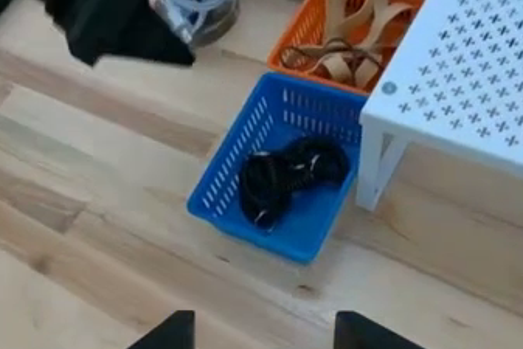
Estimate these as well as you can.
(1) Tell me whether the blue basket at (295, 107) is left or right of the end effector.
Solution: right
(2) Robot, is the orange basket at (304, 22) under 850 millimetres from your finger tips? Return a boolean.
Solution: true
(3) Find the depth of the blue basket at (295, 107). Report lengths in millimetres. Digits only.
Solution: 466
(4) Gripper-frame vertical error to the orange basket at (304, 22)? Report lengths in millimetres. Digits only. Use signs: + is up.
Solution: 87
